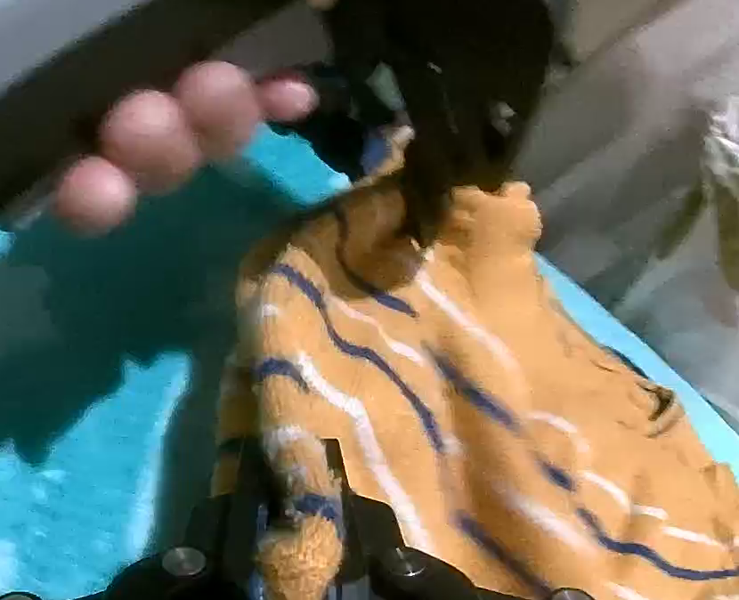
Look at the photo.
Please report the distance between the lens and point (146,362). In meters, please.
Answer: The camera sees point (146,362) at a depth of 0.200 m.
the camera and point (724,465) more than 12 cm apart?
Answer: yes
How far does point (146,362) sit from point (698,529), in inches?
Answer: Straight-line distance, point (698,529) to point (146,362): 11.3 in.
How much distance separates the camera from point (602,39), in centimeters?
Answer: Point (602,39) sits 33.1 cm from the camera.
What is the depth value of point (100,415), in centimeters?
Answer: From where the picture was taken, point (100,415) is about 17.6 cm away.
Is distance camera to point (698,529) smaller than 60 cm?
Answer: yes
